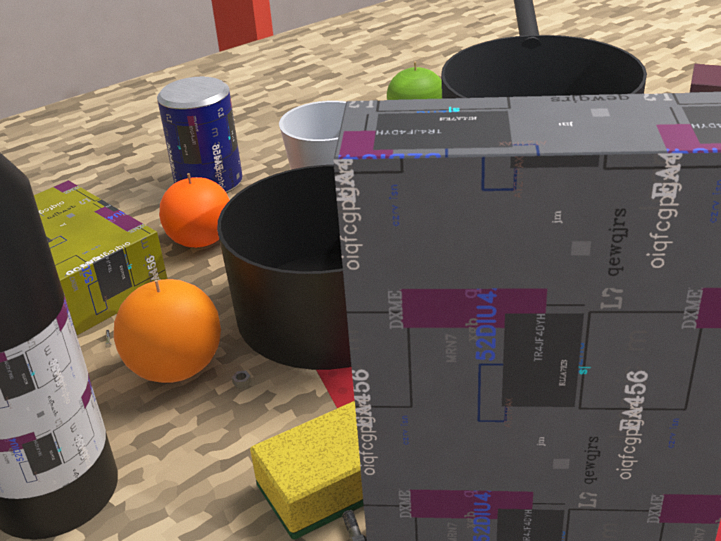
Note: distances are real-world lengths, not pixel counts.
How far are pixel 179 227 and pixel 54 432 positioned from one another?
32.0 centimetres

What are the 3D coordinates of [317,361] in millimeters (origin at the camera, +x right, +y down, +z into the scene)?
(-34, 72, 716)

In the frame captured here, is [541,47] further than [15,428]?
Yes

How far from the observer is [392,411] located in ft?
1.51

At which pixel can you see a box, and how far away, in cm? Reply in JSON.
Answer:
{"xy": [96, 252], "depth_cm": 77.5}

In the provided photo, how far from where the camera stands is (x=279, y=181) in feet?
2.62

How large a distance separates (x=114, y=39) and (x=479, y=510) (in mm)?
2922

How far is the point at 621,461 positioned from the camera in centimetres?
46.7

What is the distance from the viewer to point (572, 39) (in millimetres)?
968

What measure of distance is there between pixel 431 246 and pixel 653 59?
0.91 m

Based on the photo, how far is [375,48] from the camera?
50.84 inches

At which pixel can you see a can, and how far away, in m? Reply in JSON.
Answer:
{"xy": [201, 131], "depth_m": 0.914}

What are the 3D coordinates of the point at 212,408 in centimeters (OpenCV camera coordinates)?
(-11.3, 10.5, 69.3)

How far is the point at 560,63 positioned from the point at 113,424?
2.003 feet

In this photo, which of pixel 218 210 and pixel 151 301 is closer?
pixel 151 301

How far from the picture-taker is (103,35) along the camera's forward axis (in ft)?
10.14

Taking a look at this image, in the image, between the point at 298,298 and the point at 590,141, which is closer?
the point at 590,141

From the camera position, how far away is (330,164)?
2.733 feet

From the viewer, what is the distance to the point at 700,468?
465 mm
